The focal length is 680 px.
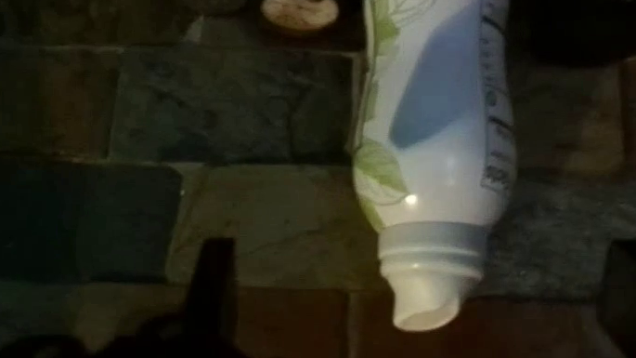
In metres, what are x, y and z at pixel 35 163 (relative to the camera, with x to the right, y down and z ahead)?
(-0.112, -0.006, 0.265)

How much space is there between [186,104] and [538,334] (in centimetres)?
15.7

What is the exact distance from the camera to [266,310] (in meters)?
0.244

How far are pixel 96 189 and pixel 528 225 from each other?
0.163 metres

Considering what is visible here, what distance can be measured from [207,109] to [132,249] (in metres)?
0.062

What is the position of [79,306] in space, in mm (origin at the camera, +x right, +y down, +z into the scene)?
(-88, 47, 246)

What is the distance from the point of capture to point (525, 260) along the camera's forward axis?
24.5 cm

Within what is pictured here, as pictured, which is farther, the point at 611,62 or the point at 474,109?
the point at 611,62

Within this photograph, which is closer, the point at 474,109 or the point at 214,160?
the point at 474,109

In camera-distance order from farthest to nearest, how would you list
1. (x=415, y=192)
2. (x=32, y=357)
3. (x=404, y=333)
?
(x=404, y=333), (x=415, y=192), (x=32, y=357)

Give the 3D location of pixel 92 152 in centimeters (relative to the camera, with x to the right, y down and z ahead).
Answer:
(-8.9, -1.0, 26.6)

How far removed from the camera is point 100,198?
0.852 feet

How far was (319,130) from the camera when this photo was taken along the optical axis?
10.46 inches

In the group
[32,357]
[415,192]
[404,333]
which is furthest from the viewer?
[404,333]

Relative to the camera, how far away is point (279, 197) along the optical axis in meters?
0.257

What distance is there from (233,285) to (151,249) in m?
0.117

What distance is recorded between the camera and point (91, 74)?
0.908 ft

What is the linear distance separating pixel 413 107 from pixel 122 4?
146mm

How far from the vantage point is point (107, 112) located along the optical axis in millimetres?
271

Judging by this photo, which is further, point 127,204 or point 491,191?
point 127,204

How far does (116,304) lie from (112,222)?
0.031 m

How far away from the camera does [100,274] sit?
25.0cm

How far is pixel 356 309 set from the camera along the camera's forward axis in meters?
0.243
